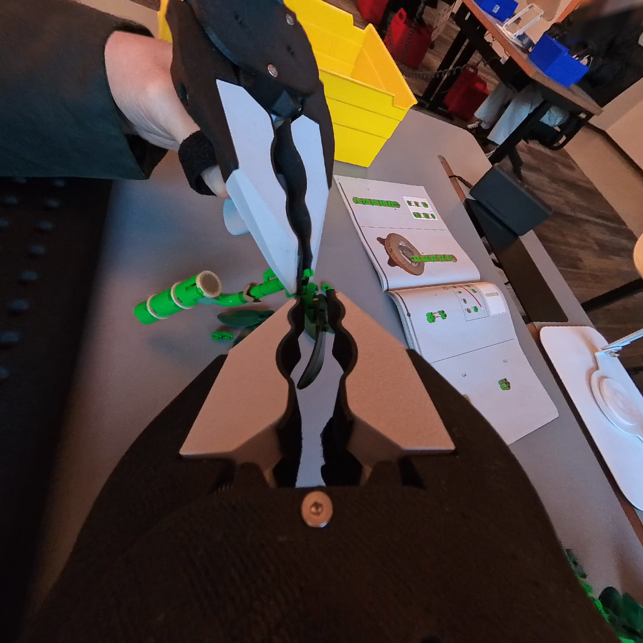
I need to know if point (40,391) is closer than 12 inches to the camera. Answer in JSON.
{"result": true}
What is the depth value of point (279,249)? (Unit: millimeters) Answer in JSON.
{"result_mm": 140}
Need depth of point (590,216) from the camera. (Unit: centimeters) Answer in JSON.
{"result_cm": 296}
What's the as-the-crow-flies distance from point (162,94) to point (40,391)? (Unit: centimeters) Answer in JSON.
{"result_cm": 18}
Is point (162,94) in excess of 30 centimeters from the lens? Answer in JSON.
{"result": false}
